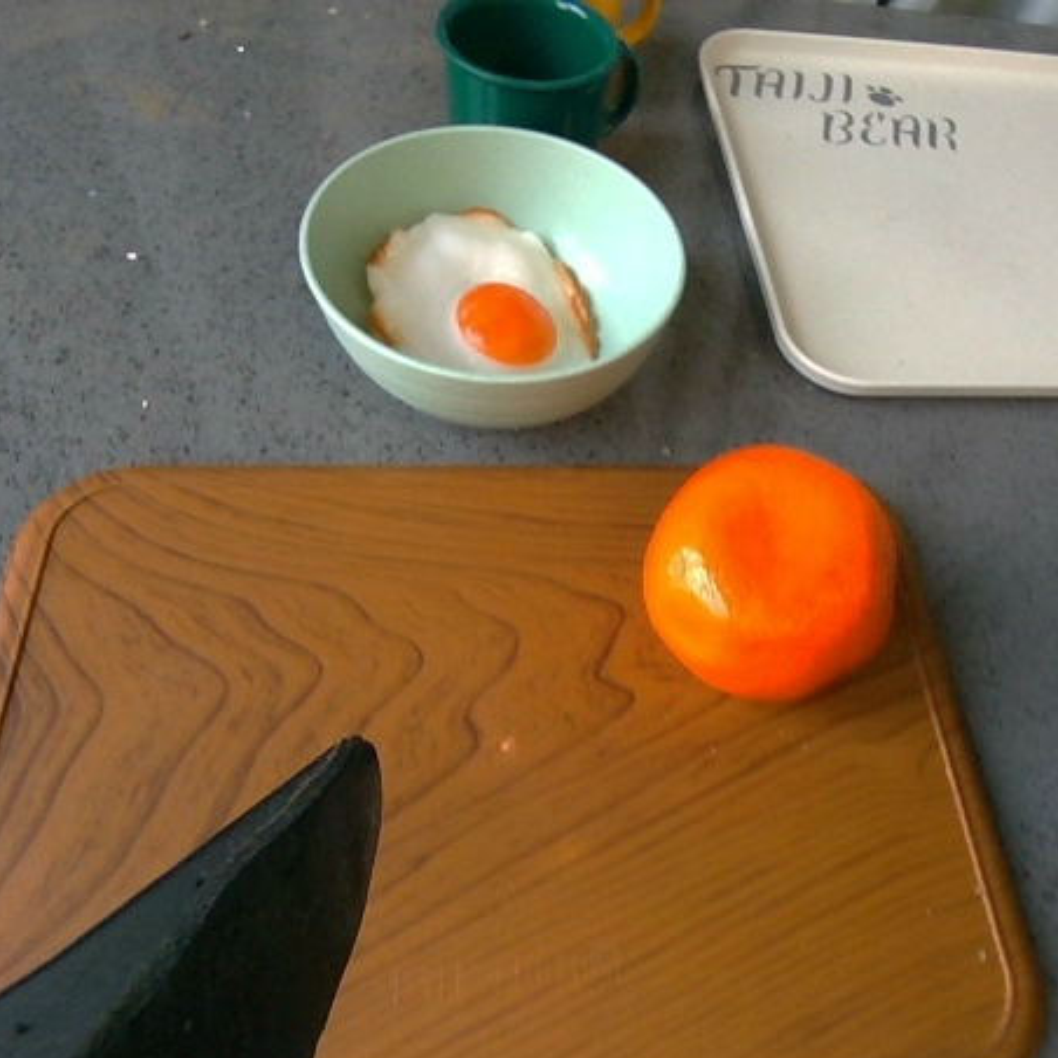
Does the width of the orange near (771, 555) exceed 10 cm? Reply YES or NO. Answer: NO.
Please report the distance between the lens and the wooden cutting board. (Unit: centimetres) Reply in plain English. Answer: Seen from the camera, the wooden cutting board lies at a depth of 25.4 cm.
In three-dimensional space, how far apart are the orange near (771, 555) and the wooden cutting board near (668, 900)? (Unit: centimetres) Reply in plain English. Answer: The orange near (771, 555) and the wooden cutting board near (668, 900) sit about 9.8 cm from each other.
